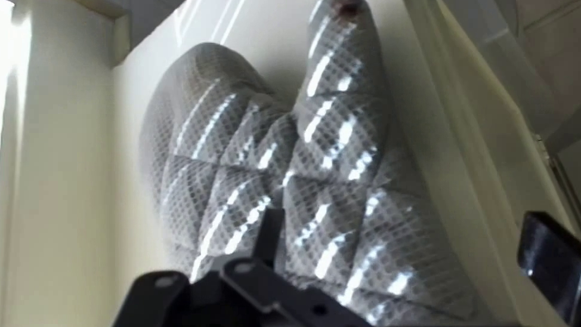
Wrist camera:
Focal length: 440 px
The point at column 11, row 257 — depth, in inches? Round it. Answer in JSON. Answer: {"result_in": 14}
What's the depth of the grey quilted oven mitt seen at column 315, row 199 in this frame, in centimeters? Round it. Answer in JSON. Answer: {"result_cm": 20}
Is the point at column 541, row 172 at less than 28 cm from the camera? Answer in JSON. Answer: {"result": false}
